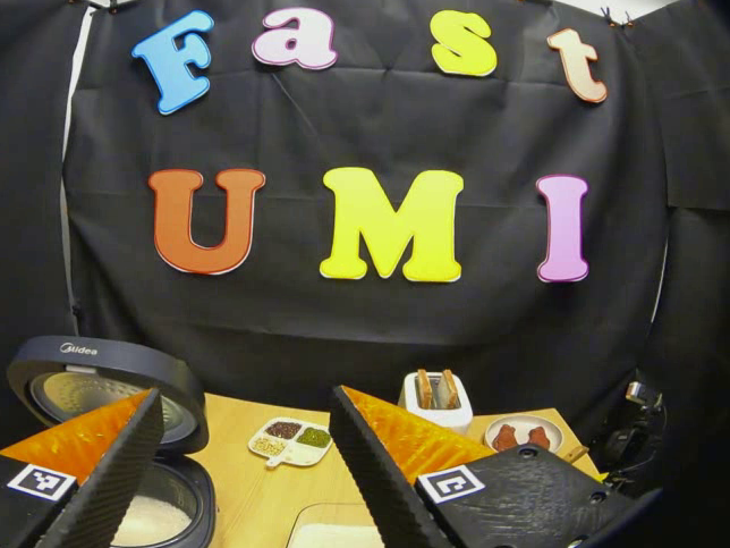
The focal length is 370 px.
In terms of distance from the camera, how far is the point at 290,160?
31.39 inches

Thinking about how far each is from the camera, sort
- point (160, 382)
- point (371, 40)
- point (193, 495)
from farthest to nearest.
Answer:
point (371, 40), point (193, 495), point (160, 382)

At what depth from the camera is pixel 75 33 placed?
22.27 inches

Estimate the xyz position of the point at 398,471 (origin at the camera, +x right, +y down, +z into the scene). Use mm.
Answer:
(14, 65, 91)

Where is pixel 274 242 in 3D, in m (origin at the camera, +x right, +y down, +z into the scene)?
(-0.210, -0.084, 0.826)

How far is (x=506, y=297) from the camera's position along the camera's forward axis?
0.831m

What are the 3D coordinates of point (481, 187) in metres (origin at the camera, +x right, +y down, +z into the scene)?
(0.286, -0.217, 0.811)

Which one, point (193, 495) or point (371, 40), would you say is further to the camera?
point (371, 40)

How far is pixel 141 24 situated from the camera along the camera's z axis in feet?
2.182

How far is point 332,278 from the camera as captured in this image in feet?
2.754

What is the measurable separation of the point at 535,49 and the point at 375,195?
26.05 inches

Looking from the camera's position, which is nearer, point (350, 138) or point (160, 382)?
point (160, 382)

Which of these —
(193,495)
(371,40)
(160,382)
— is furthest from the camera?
(371,40)

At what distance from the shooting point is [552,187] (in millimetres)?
780

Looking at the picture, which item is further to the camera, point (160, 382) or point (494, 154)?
point (494, 154)

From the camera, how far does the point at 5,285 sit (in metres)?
0.556

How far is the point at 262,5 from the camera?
0.697 metres

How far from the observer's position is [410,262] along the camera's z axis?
32.99 inches

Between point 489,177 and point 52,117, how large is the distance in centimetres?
115.3

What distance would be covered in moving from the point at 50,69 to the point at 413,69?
0.988 metres

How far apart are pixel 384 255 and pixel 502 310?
32.9 centimetres

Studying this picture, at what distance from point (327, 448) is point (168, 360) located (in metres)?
0.458

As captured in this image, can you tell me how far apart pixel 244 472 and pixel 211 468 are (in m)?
0.060
